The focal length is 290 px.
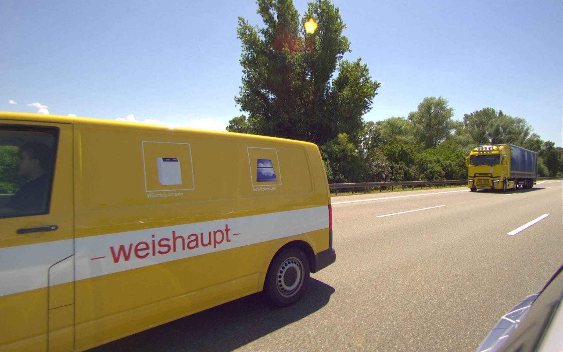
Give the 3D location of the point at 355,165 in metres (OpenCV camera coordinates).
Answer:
(6.74, -0.57, 25.08)

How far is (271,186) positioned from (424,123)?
60444mm

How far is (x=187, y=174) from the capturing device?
102 inches

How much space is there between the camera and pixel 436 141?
58.6 metres

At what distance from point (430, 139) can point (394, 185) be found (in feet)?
110

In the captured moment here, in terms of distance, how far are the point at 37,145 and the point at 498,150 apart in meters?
29.9

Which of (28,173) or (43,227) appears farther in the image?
(28,173)

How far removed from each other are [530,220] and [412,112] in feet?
178

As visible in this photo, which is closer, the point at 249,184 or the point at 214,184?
the point at 214,184

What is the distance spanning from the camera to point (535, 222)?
8.72 m

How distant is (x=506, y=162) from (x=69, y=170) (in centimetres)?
3012

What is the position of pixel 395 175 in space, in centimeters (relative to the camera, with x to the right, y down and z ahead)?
(1261, 28, 3111)

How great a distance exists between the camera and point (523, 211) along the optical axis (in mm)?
11253

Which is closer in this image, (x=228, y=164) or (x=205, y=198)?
(x=205, y=198)

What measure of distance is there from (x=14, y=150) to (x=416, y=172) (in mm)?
34645

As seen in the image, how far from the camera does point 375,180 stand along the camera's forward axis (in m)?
28.0

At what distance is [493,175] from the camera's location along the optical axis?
24.5 metres

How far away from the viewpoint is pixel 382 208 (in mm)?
12358

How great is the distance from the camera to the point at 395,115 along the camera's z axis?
2432 inches

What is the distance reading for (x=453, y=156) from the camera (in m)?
41.7

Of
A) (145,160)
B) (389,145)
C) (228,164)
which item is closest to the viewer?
(145,160)

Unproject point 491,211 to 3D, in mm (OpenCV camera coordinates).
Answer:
(8390, 1455, 11424)

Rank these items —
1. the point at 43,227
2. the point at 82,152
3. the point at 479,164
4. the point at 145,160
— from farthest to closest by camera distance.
the point at 479,164 → the point at 145,160 → the point at 82,152 → the point at 43,227
